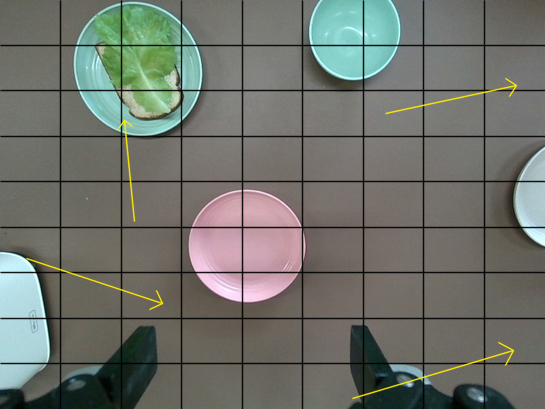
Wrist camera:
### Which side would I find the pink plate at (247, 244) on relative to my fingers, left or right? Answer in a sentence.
To center on the pink plate at (247, 244), the arm must translate left.

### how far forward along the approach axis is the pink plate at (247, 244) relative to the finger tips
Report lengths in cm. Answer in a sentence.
Ignoring sideways offset, the pink plate at (247, 244) is ahead of the fingertips along the approach axis by 41.9 centimeters.

